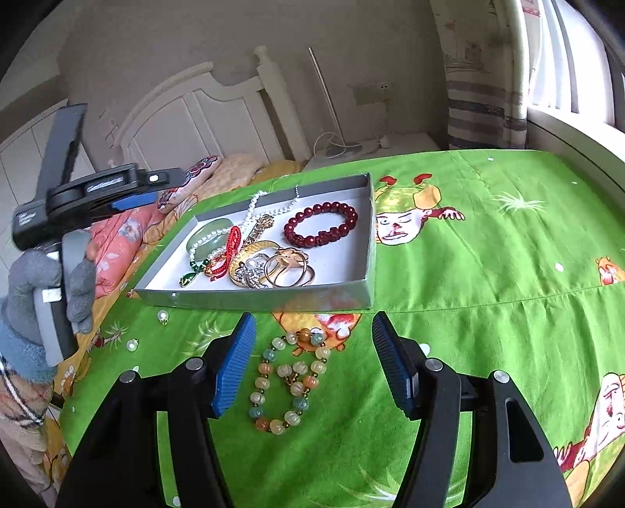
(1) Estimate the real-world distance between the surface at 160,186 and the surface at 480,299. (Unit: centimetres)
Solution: It's about 26 centimeters.
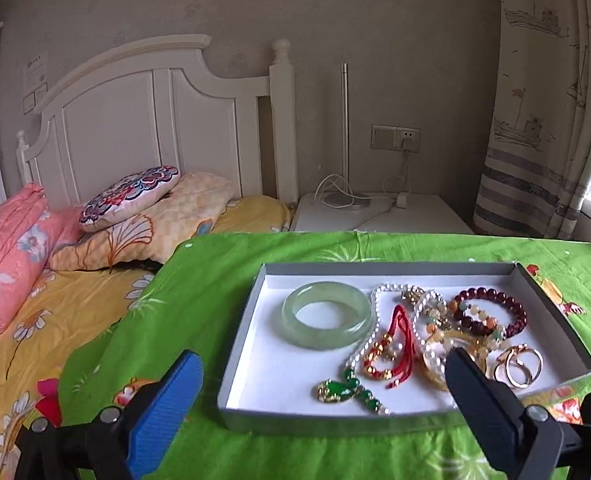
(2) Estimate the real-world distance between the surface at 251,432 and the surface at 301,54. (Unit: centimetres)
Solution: It's about 104 centimeters.
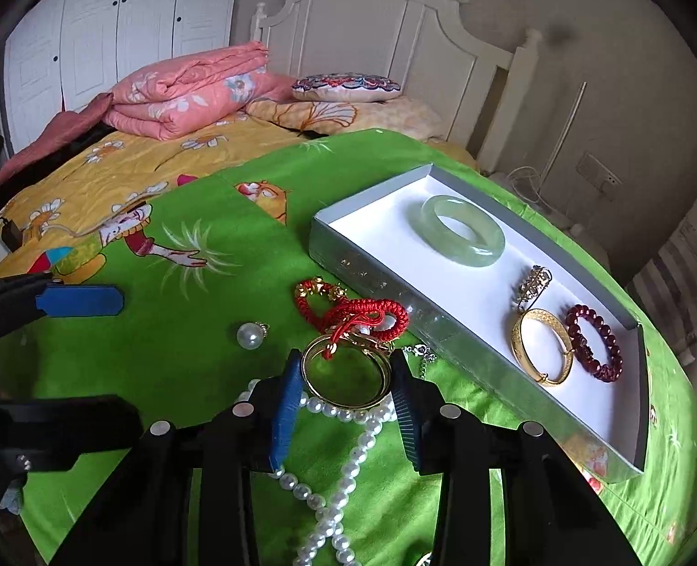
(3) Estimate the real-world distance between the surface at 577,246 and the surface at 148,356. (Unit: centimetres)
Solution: It's about 46 centimeters.
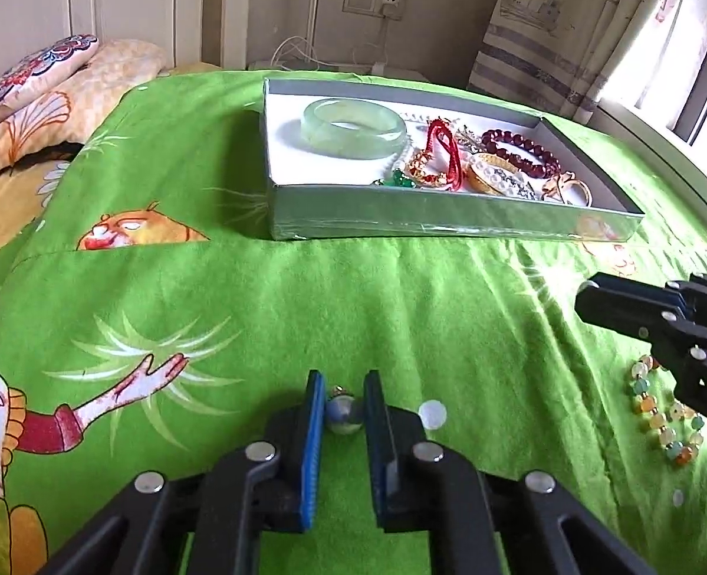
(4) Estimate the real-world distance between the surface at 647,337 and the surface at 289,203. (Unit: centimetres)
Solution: It's about 17 centimeters.
